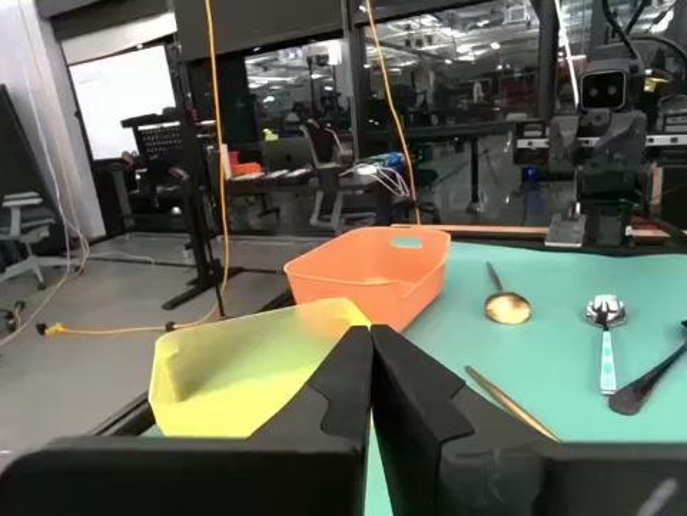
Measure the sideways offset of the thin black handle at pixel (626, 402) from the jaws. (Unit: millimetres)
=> right by 227 mm
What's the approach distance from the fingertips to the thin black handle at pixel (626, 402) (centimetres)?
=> 20.7 cm
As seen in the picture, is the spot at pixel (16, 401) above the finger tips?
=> no
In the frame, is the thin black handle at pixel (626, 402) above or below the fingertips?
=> below
